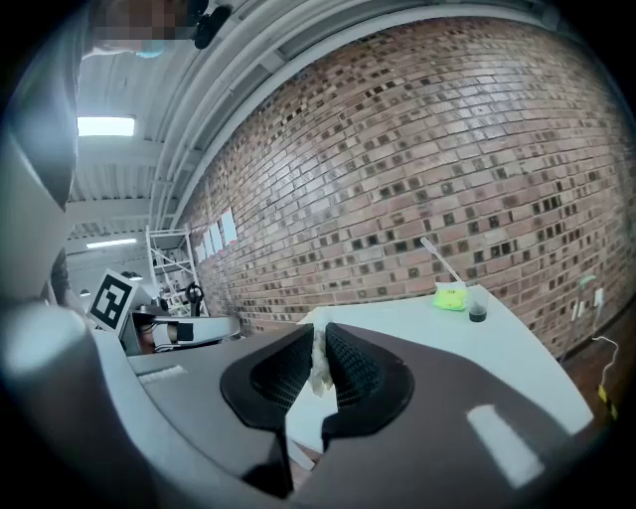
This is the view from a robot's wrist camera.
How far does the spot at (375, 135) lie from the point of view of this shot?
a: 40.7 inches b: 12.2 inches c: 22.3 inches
c: 22.3 inches
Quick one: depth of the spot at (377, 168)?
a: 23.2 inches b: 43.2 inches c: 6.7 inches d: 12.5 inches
a: 23.2 inches
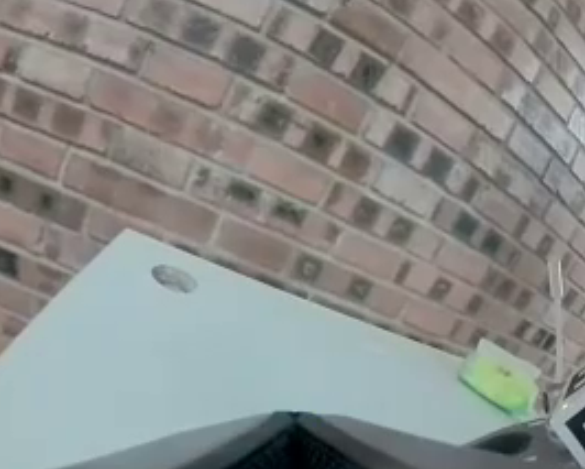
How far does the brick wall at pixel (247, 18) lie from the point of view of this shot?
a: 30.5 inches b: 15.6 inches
b: 15.6 inches
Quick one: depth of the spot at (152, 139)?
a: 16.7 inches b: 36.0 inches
a: 16.7 inches
